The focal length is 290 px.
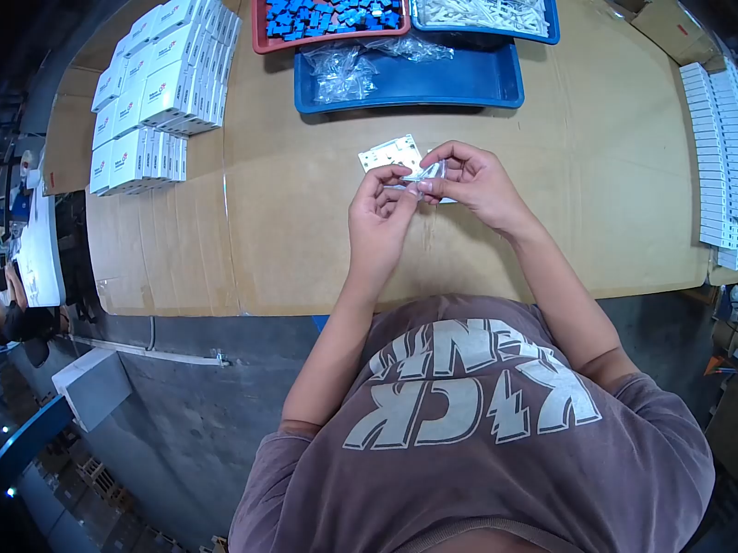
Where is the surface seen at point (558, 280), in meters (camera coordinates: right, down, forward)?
(0.233, 0.004, 0.295)

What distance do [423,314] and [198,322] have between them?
4.832ft

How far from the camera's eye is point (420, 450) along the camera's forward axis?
0.193 m

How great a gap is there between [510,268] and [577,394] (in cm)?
27.1

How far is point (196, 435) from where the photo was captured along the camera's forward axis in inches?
64.00

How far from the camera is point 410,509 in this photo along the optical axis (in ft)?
0.498

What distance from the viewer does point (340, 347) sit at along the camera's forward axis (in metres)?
0.356

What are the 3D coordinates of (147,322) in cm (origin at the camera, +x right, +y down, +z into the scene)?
(-146.2, 28.5, 143.0)

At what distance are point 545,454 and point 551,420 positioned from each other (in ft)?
0.114

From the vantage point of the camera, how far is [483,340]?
0.292 m

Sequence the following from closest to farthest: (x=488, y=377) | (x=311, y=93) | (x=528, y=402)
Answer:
1. (x=528, y=402)
2. (x=488, y=377)
3. (x=311, y=93)

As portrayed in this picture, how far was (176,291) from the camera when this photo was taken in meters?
0.514

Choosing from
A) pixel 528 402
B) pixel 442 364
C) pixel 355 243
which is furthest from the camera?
pixel 355 243

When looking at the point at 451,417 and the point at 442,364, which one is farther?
the point at 442,364

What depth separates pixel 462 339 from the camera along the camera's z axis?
11.82 inches

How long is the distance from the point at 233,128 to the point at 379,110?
0.882 ft

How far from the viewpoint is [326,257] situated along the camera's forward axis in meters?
0.466

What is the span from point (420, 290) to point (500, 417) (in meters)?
0.272

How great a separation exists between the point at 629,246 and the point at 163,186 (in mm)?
975

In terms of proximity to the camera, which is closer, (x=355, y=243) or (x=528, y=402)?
(x=528, y=402)

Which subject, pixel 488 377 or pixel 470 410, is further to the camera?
pixel 488 377

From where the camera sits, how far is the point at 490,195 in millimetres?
289

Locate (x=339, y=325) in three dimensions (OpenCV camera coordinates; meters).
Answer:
(-0.037, 0.061, 0.351)
